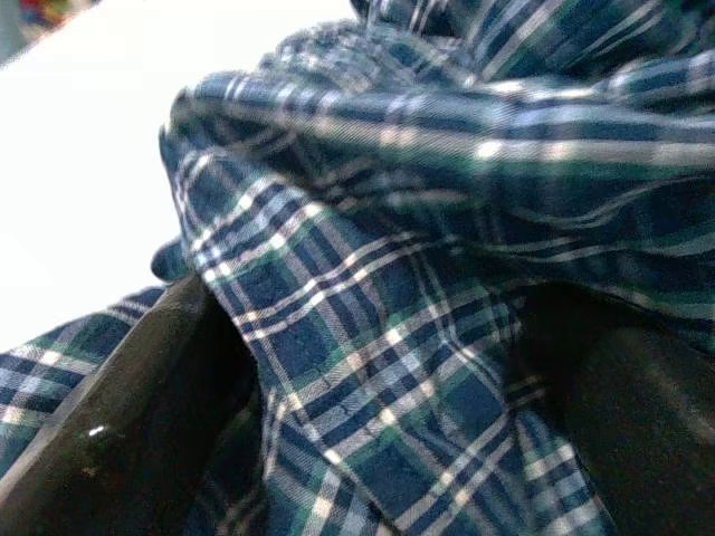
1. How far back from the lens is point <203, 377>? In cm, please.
7.0 cm.
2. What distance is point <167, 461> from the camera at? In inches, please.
2.4 in.
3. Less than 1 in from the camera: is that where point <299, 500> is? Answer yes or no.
No.
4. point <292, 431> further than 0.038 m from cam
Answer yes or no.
Yes.
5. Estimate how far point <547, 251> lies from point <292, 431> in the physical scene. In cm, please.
4.9 cm.
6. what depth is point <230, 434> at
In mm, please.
80 mm.
